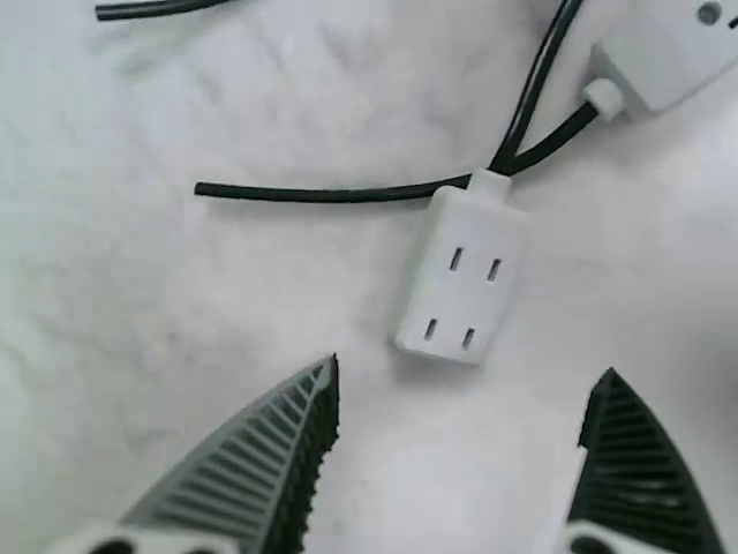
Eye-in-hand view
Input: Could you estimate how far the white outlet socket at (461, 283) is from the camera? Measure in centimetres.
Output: Approx. 16.4 centimetres.
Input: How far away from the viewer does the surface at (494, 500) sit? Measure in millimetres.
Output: Approx. 180 millimetres.
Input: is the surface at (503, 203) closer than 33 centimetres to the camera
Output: Yes.
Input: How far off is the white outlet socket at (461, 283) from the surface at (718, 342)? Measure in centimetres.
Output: Approx. 8.0 centimetres.
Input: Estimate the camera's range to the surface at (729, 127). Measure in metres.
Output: Approx. 0.152 metres.
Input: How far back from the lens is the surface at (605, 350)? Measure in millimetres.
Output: Approx. 167 millimetres.
